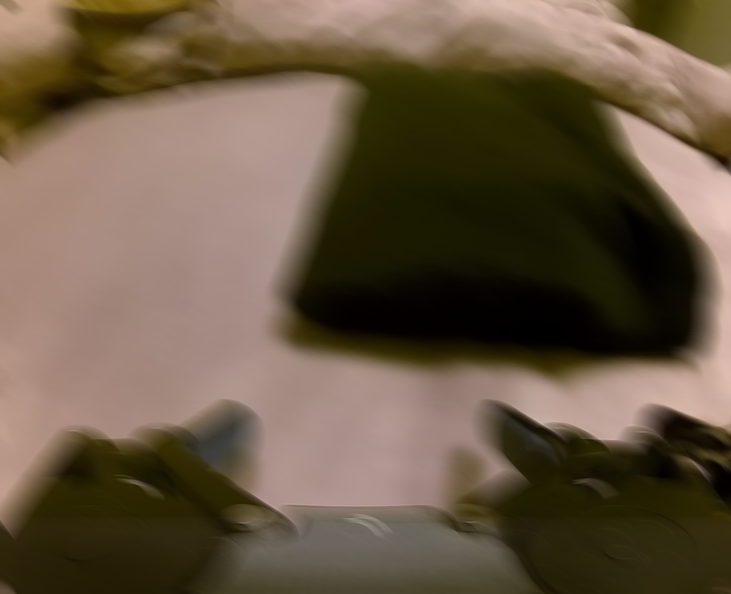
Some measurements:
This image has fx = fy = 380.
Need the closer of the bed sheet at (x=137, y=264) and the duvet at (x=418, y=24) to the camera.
bed sheet
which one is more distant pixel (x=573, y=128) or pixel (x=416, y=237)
pixel (x=573, y=128)
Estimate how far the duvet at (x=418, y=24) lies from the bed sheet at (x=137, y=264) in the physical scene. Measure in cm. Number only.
45.6
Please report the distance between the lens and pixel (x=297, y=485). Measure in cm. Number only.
15.6
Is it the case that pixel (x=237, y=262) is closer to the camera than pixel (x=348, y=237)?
No.
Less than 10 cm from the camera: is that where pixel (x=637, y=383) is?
No.
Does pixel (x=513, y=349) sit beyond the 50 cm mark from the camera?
No.
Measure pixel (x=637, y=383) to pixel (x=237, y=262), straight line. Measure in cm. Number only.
27.0
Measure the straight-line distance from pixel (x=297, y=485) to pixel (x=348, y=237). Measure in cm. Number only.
11.9
